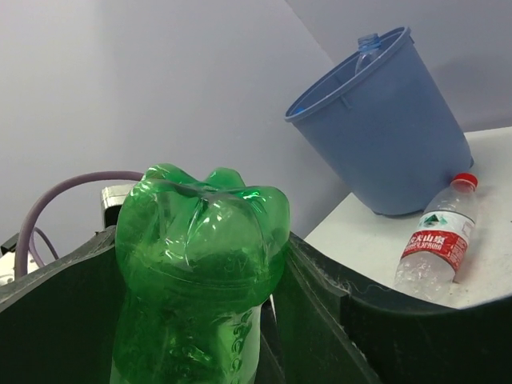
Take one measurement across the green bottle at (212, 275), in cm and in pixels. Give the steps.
Physical size ≈ 5.3 cm
Opposite edges: (121, 273), (279, 278)
Apparent size = √((279 − 121)² + (278 − 273)²) = 158 px
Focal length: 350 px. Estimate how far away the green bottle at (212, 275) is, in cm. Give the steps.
Depth = focal length × physical size / apparent size = 350 × 5.3 / 158 = 11.7 cm
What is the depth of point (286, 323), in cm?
11.4
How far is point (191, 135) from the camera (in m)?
0.808
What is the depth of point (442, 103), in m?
0.555
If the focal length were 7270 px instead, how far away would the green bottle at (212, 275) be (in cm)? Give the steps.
Depth = focal length × physical size / apparent size = 7270 × 5.3 / 158 = 243.9 cm
